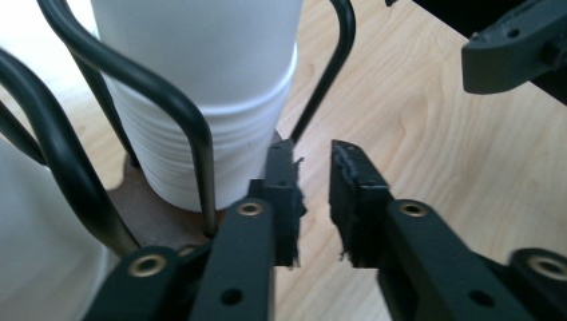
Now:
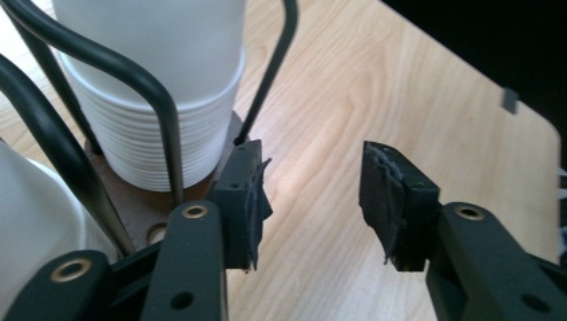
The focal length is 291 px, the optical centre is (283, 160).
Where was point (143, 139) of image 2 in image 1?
[176, 159]
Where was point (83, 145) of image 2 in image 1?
[123, 159]
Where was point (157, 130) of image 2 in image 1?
[188, 151]
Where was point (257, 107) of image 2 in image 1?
[300, 130]
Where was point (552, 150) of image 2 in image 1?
out of view
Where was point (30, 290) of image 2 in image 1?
on the gripper
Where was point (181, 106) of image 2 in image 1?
[218, 128]
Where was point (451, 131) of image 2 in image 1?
[519, 165]
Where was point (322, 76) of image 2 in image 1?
[372, 98]
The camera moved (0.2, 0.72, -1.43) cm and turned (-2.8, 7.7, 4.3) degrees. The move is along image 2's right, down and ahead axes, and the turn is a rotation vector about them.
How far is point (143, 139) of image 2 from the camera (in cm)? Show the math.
Match in image 1: (176, 159)
Lens distortion: small
Without the rotation = (176, 159) rotated by (2.8, -7.7, -4.3) degrees = (129, 154)
Shift in y = 154 - 139 = 15 px
Pixels from centre = 154 - 160 = -6 px
Depth = (focal length · move down - pixels from centre · move ahead) / shift = (291 · 0.72 - (-6) · (-1.43)) / 15 = (209.52 - 8.58) / 15 = 200.94 / 15 = 13.4 cm
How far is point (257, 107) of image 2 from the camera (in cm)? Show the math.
Match in image 1: (300, 130)
Lens distortion: small
Without the rotation = (300, 130) rotated by (2.8, -7.7, -4.3) degrees = (258, 116)
Shift in y = 116 - 107 = 9 px, too small to triangulate
Depth by eye ≈ 17.8 cm
